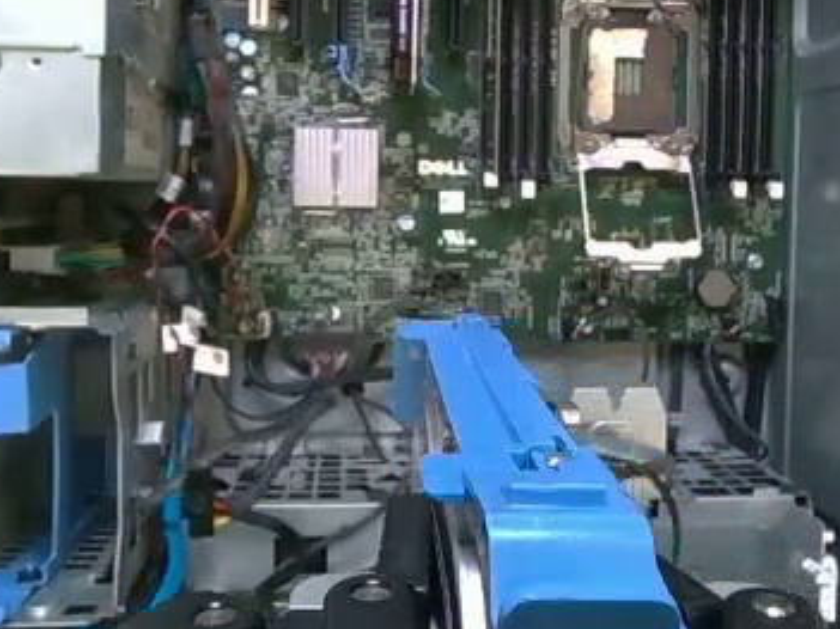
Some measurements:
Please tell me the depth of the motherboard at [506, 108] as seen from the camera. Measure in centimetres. About 50.6 cm
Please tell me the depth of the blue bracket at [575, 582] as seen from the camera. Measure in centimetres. About 10.3 cm
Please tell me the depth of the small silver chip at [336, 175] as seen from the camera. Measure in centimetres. About 49.6 cm
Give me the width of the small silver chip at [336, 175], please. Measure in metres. About 0.044 m
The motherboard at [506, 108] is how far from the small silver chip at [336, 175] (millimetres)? About 97 mm
